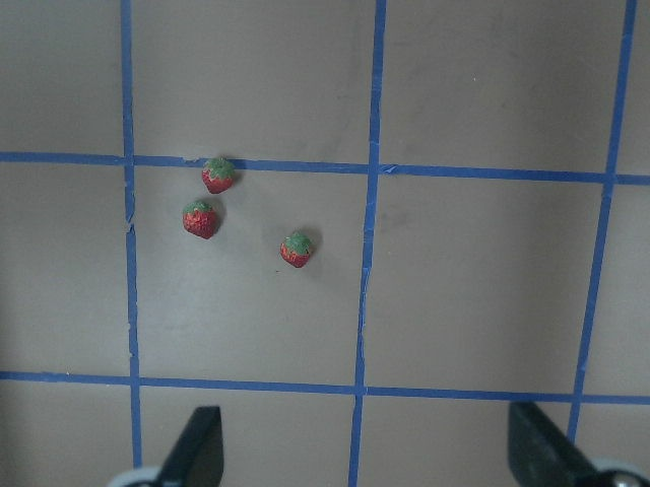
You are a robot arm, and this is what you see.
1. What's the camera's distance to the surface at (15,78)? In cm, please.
45.8 centimeters
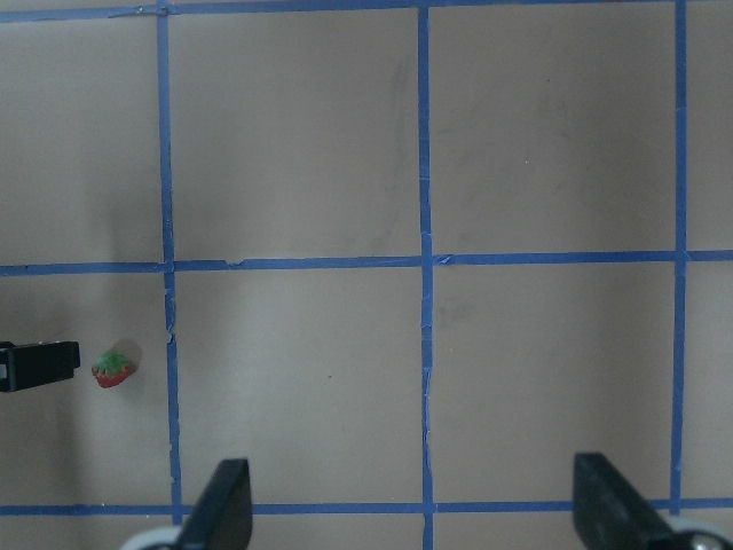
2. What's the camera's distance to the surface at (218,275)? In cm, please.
50.5 centimeters
